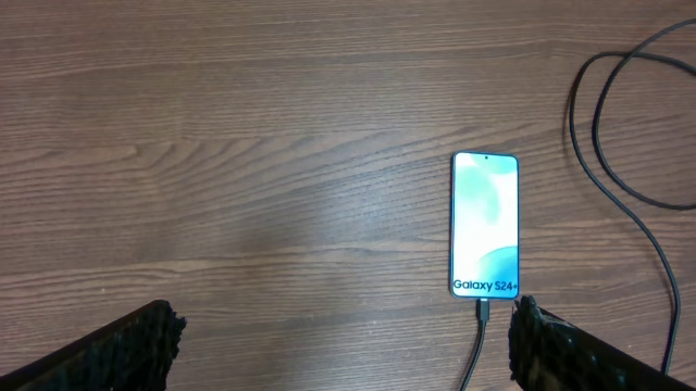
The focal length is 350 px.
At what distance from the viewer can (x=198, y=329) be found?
1.155 feet

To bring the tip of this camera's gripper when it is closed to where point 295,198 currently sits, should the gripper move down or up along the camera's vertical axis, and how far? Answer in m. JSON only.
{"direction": "up", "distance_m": 0.032}

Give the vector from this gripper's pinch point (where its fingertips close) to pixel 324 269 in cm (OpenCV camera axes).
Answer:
(-2.4, 4.3, 27.5)

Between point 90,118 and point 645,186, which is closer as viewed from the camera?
point 90,118

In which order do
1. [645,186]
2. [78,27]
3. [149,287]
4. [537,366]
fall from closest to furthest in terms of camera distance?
[537,366], [149,287], [78,27], [645,186]

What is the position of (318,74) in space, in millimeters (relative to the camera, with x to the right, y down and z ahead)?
(-35, -137, 397)

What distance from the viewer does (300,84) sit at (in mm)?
394

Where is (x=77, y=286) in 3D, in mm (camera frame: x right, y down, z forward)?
(-269, 90, 347)

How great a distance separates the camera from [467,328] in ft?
1.23

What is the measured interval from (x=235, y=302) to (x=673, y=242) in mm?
501

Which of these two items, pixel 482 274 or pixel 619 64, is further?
pixel 619 64

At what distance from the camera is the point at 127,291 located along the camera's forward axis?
35.1cm

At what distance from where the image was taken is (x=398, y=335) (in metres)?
0.37

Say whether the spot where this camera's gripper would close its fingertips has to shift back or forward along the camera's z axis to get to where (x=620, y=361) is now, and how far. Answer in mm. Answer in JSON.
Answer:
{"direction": "back", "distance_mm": 32}

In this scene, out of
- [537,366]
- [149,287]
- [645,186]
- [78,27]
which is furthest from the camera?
[645,186]

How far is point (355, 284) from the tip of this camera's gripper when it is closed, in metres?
0.28

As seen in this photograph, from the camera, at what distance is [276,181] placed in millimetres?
377

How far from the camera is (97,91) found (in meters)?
0.37

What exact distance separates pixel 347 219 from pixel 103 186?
0.834 feet

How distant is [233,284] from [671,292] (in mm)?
490

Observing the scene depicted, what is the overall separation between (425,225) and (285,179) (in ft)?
0.52

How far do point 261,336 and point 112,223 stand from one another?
0.626ft

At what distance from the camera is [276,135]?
38.4cm

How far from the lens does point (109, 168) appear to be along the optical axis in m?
0.36

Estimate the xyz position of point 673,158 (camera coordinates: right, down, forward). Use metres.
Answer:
(0.393, -0.046, 0.423)
